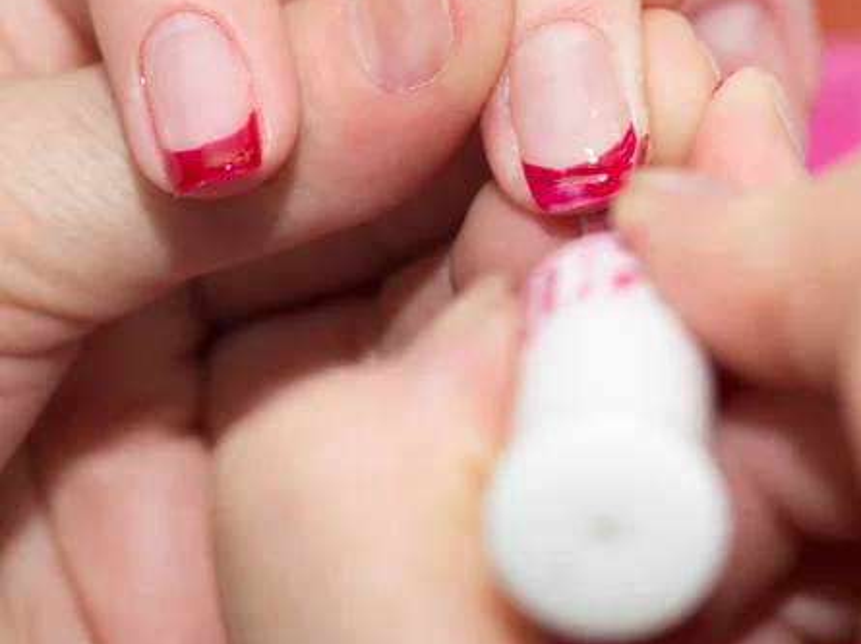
Check whether the width of the nail polish applicator pen is under 0.025 m. Return a boolean. True
Please tell me the depth of the nail polish applicator pen as seen from the camera. No need to be exact. Roughly 0.15 m.
